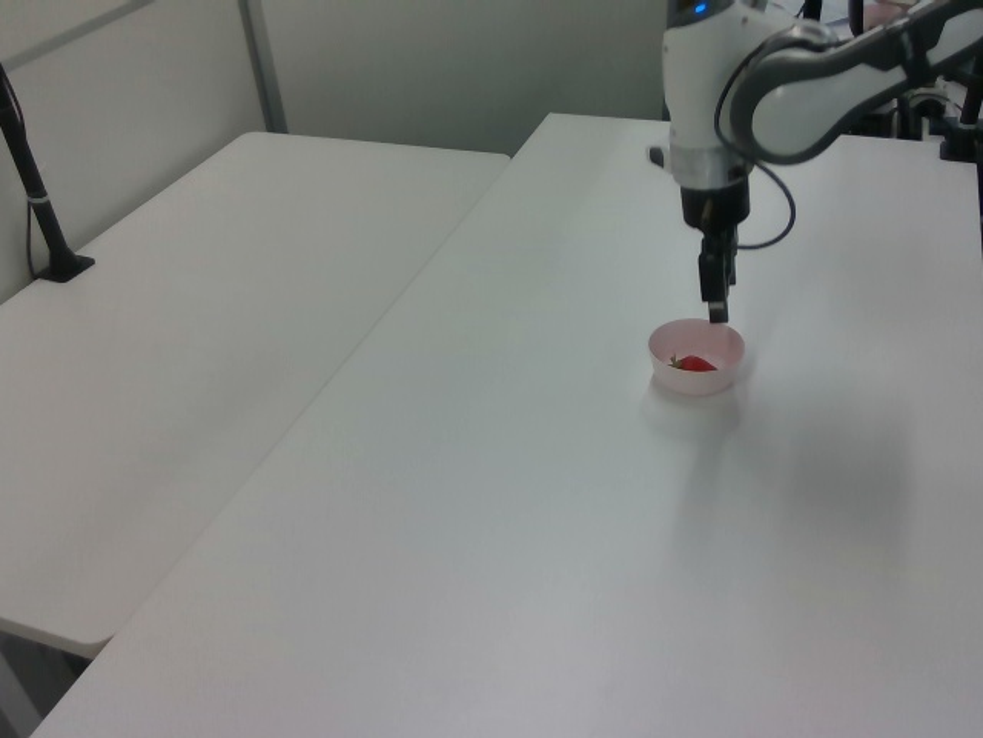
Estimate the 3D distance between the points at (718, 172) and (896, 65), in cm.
21.8
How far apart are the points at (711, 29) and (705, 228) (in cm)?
21.8
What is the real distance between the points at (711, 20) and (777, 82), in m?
0.11
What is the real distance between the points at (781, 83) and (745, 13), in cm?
12.1
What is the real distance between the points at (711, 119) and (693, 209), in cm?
11.0
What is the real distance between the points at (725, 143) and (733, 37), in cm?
10.7
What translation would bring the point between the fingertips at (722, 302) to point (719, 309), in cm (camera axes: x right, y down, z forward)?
-1.7, 1.3, -5.4
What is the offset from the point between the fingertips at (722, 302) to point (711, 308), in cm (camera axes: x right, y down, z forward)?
-2.5, 1.1, -5.2
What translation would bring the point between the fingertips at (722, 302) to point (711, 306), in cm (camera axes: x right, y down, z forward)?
-2.6, 0.9, -5.4
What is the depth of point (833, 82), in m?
0.83
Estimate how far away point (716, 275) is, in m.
1.04
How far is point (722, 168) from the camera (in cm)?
99.2
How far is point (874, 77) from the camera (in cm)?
82.6
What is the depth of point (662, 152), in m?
1.05
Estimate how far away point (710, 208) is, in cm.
102.7
